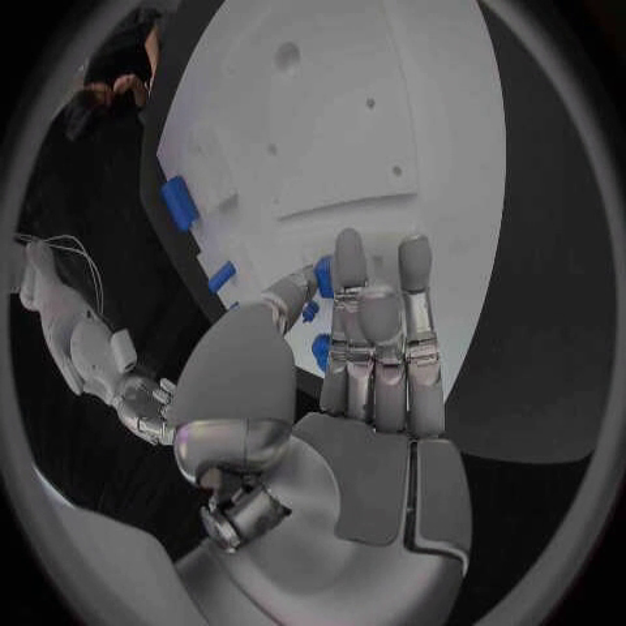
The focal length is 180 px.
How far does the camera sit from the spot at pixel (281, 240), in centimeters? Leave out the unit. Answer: 15.0
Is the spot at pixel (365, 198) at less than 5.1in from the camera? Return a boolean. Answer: true
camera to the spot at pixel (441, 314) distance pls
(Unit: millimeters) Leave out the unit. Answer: 117
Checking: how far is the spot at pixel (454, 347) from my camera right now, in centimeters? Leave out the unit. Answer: 12.6
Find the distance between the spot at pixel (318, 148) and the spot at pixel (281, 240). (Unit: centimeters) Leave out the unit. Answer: 7.6
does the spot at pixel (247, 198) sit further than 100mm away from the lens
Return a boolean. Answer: true
